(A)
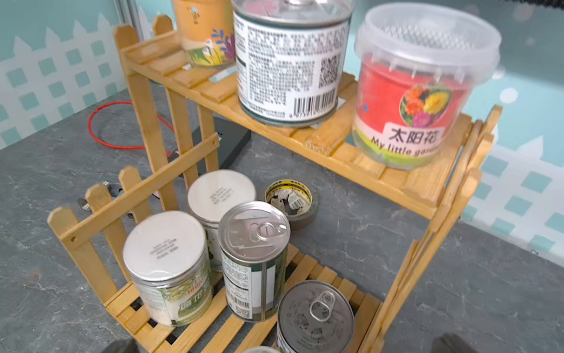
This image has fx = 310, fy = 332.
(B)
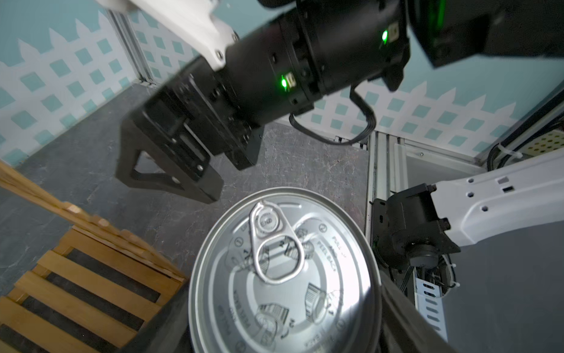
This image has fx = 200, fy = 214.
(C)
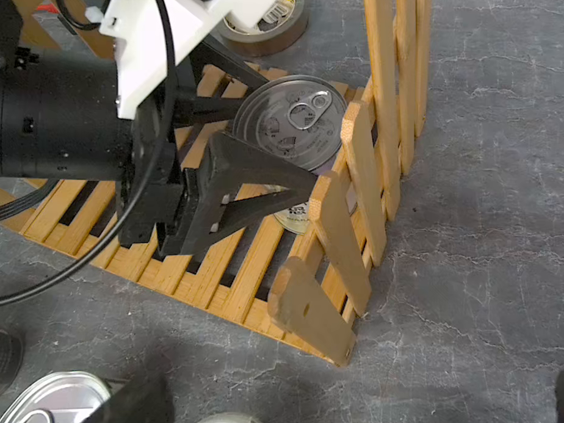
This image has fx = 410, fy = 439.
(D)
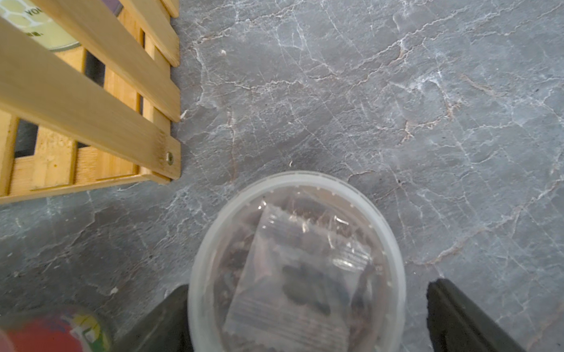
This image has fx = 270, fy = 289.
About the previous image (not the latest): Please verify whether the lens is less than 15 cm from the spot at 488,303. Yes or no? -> no
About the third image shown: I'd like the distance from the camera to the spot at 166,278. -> About 33.8 cm.
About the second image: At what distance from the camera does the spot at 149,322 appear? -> That's 6.8 cm.
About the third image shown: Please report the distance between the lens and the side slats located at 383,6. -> 16.2 cm, roughly.
